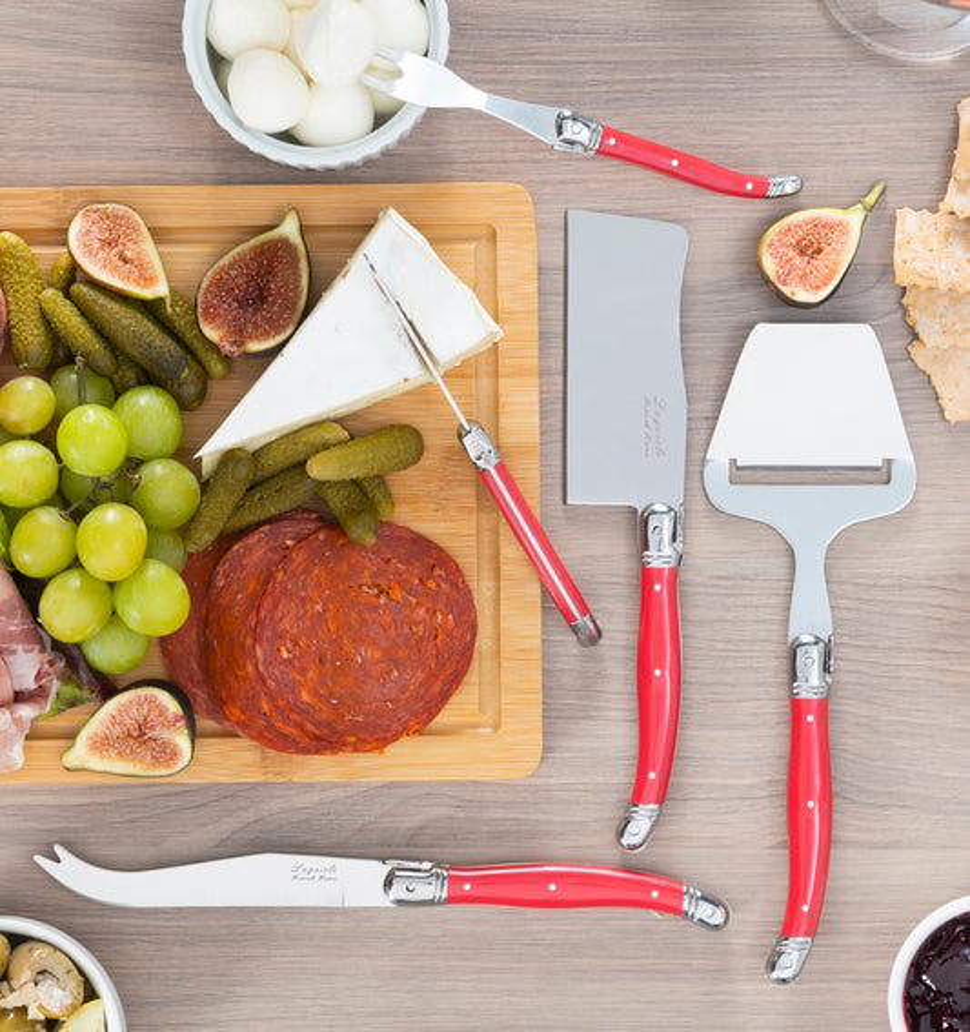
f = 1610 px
With the gripper opened to 23 millimetres, will the fig half at column 257, row 290 fit between the fingers? True or false?
Answer: false
With the gripper opened to 10 millimetres, will the mozzarella ball at column 268, row 91 fit between the fingers? True or false?
Answer: false
With the gripper opened to 30 millimetres, will the cornichon pickle at column 131, row 330 fit between the fingers? True or false?
Answer: true
With the gripper opened to 200 millimetres, will the cured meat pile at column 323, row 636 fit between the fingers? True or false?
Answer: true
